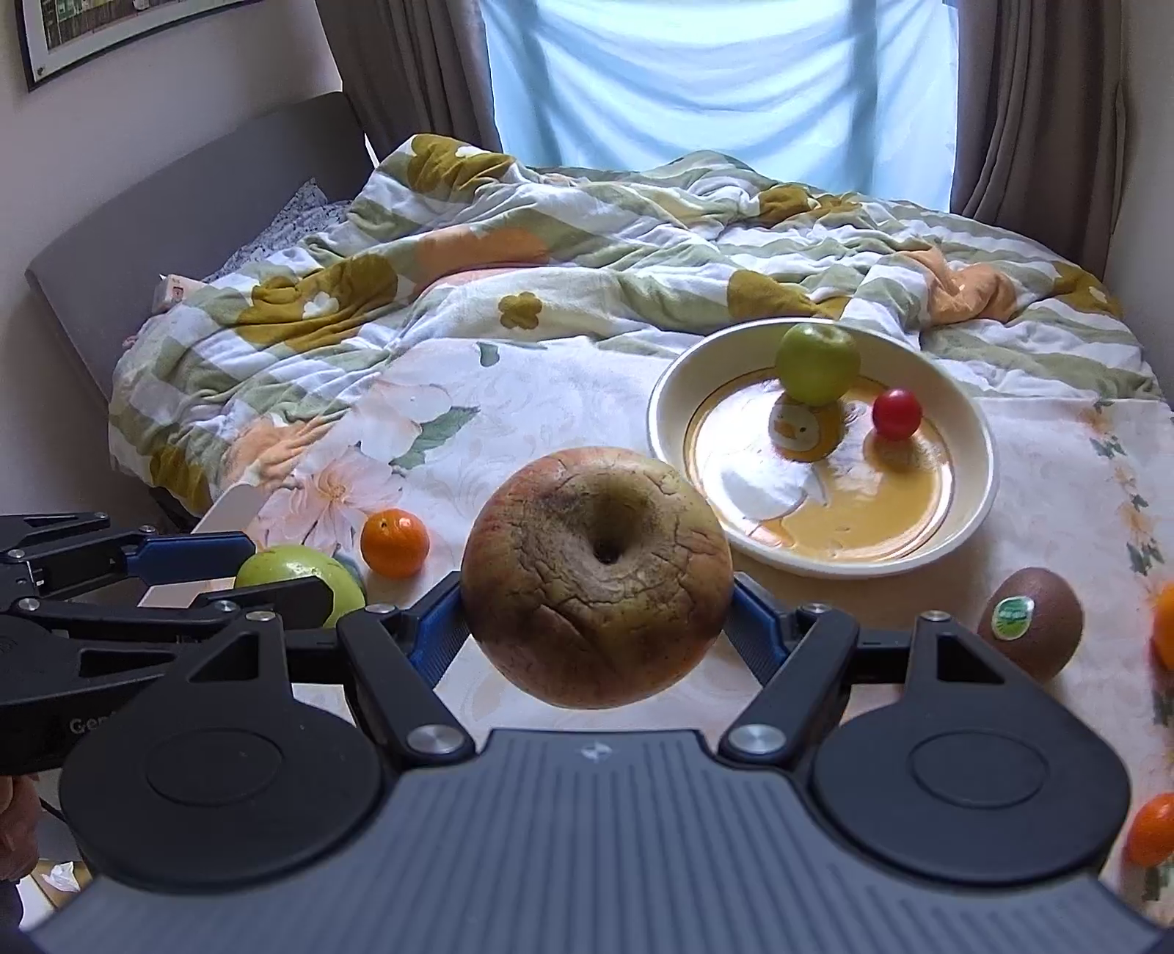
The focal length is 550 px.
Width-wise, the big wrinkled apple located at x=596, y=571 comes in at 5.7 centimetres.
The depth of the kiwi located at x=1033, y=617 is 16.4 centimetres.
